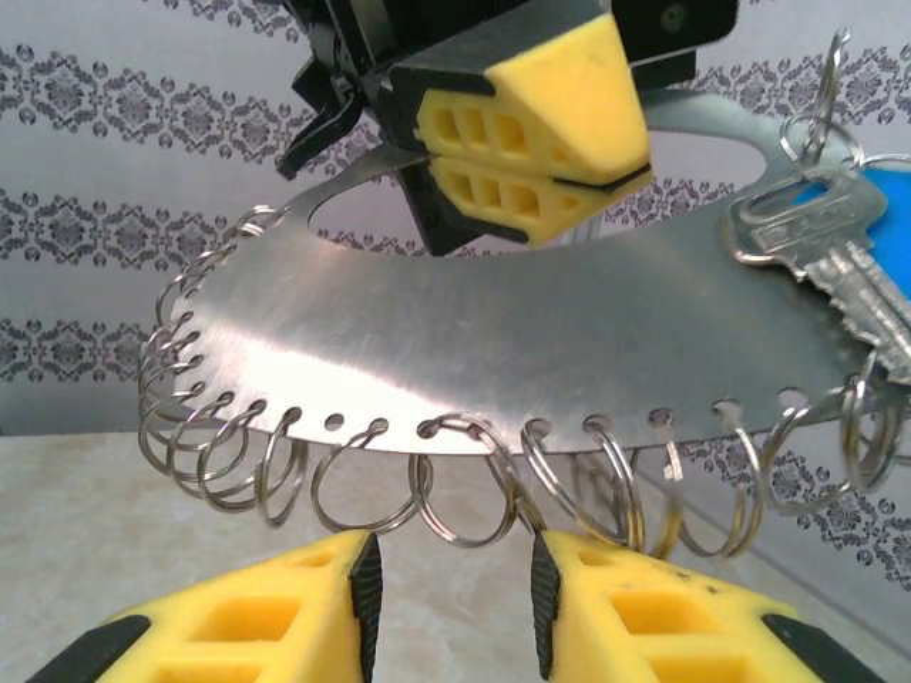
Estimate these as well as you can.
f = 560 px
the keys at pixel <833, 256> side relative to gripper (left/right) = right
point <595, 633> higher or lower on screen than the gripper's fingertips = lower
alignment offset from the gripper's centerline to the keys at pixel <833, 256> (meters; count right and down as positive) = [0.063, -0.046]
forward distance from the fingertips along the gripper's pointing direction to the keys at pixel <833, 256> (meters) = 0.022
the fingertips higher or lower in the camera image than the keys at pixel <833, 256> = lower
